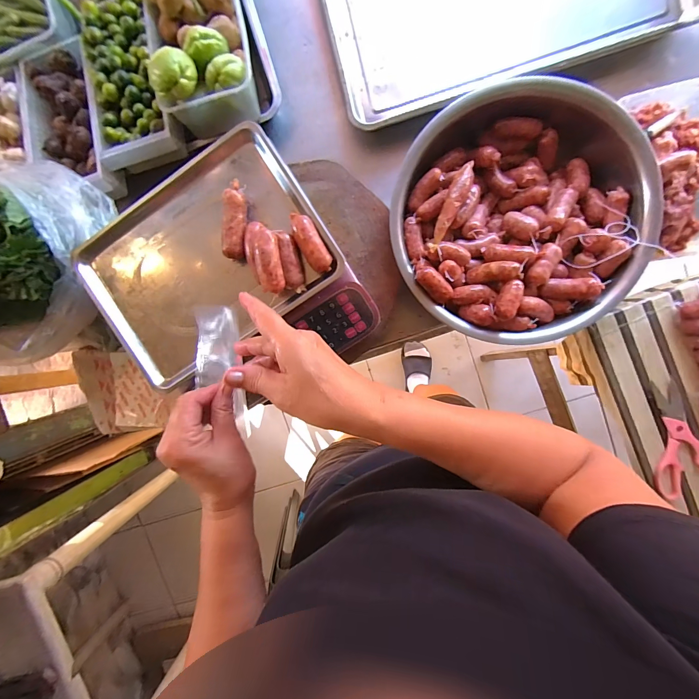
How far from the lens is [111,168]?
545 mm

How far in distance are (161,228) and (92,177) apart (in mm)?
197

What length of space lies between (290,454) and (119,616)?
1016mm

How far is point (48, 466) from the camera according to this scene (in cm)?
96.6

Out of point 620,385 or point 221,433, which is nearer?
point 221,433

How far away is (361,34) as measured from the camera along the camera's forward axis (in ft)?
1.961

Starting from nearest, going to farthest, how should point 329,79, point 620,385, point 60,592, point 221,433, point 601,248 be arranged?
point 221,433 → point 601,248 → point 620,385 → point 329,79 → point 60,592

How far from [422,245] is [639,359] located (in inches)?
15.78

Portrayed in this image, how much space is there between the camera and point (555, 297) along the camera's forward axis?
505 mm

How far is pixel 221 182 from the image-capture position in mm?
450

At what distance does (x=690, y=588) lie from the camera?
0.165 meters

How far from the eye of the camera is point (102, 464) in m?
1.038

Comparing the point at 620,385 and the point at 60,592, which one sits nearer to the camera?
the point at 620,385

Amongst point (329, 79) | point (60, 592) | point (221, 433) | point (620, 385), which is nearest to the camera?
point (221, 433)

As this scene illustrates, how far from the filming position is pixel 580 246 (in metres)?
0.508

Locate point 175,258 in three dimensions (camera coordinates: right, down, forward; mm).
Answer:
(-241, -127, 456)

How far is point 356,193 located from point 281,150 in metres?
0.212

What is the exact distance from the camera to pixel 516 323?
504 millimetres

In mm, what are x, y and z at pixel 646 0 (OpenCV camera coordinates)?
(497, -583, 550)

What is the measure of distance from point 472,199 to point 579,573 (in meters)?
0.503

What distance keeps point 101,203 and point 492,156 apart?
2.049ft

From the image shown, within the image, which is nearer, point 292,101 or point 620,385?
point 620,385

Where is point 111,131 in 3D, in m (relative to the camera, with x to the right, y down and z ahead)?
(-0.388, -0.355, 0.536)
